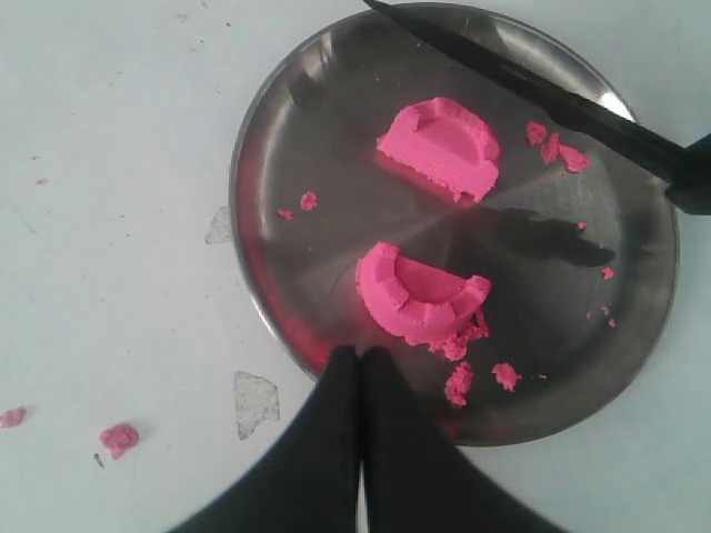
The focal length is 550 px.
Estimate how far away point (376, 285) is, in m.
0.282
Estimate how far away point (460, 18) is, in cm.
35.2
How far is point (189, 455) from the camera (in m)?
0.261
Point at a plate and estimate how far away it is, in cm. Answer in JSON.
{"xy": [319, 113], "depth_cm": 32.5}
